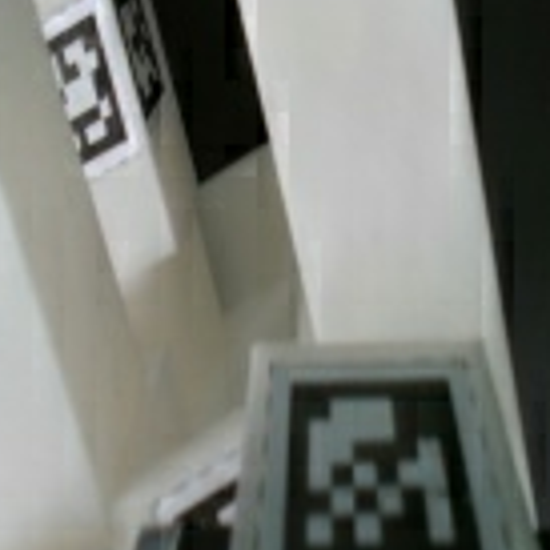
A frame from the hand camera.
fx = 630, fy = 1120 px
Prompt: Could you estimate how far the spot at pixel column 130, row 10 is from the camera? Answer in a sentence.
Response: The range from the camera to the spot at pixel column 130, row 10 is 17.8 cm.

Prompt: Say the depth of the spot at pixel column 190, row 214. Answer in a sentence.
Response: Looking through the camera, the spot at pixel column 190, row 214 is about 19.3 cm away.

Prompt: At what distance from the camera does the spot at pixel column 110, row 94 appear? Answer in a sentence.
Response: The spot at pixel column 110, row 94 lies at roughly 17.0 cm from the camera.

Prompt: depth from camera for the spot at pixel column 415, row 234
Answer in a sentence.
Response: The spot at pixel column 415, row 234 lies at roughly 10.2 cm from the camera.

Prompt: Let me know the depth of the spot at pixel column 70, row 479. Answer in a sentence.
Response: The estimated depth of the spot at pixel column 70, row 479 from the camera is 11.2 cm.

Prompt: depth of the spot at pixel column 463, row 38
Answer in a sentence.
Response: In camera coordinates, the spot at pixel column 463, row 38 has a depth of 19.3 cm.

Prompt: How far from the camera would you say the spot at pixel column 70, row 383 is? Answer in a sentence.
Response: The spot at pixel column 70, row 383 lies at roughly 11.1 cm from the camera.

